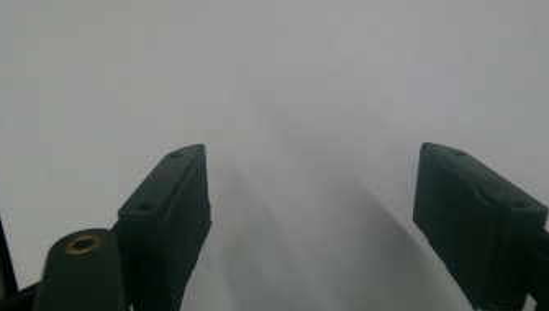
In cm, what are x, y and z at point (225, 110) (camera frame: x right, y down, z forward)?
(-1.9, -1.8, 14.1)

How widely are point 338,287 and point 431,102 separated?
0.079 meters

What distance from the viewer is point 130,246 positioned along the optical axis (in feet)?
0.219

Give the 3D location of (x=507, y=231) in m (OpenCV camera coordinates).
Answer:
(0.041, 0.014, 0.063)

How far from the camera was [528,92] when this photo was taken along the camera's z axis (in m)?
0.135

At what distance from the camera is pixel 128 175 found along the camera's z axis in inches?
5.10

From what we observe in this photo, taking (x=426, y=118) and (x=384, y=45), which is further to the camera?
(x=384, y=45)

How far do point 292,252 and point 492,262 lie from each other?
5.9 centimetres

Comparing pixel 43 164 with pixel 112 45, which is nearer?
pixel 43 164

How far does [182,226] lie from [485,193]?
0.061 m

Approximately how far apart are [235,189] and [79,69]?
0.311ft

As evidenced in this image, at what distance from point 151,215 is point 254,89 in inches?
3.54

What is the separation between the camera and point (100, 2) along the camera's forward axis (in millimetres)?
180

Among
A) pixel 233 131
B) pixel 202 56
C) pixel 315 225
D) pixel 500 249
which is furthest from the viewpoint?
pixel 202 56

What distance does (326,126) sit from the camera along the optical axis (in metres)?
0.134

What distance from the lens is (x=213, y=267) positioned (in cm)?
11.2

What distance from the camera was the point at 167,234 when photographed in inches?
2.67

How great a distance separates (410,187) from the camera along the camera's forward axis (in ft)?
0.392

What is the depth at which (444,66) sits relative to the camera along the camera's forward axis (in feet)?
0.474

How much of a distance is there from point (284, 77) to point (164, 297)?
10.1 centimetres

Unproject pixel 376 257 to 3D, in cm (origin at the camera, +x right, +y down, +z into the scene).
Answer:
(3.1, 3.1, 10.9)

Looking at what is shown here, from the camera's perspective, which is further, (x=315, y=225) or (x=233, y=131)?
(x=233, y=131)

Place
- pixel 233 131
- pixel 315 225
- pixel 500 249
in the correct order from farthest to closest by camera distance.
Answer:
pixel 233 131 → pixel 315 225 → pixel 500 249
